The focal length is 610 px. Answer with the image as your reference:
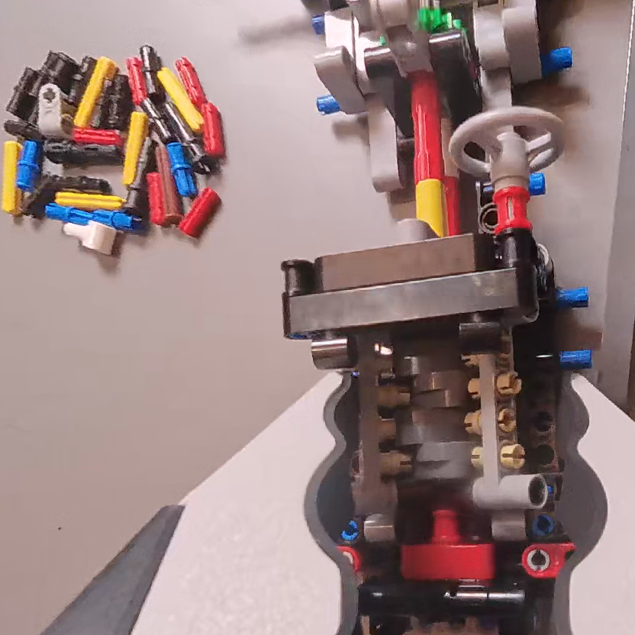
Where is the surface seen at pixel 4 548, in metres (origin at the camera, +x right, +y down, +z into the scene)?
(-0.099, 0.079, 0.220)

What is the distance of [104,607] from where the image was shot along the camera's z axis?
0.079m

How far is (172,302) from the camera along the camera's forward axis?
213 mm

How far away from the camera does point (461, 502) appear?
0.439 feet

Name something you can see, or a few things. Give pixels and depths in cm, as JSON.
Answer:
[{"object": "lego chassis", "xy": [432, 197], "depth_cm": 15.5}]

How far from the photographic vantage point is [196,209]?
210 millimetres

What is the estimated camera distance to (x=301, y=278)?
141 millimetres

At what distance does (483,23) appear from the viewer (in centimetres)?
16.7

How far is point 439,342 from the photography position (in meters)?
0.141

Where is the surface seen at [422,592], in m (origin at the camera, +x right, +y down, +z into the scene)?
(0.024, 0.062, 0.128)

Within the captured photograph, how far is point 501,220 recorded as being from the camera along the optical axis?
4.85 inches
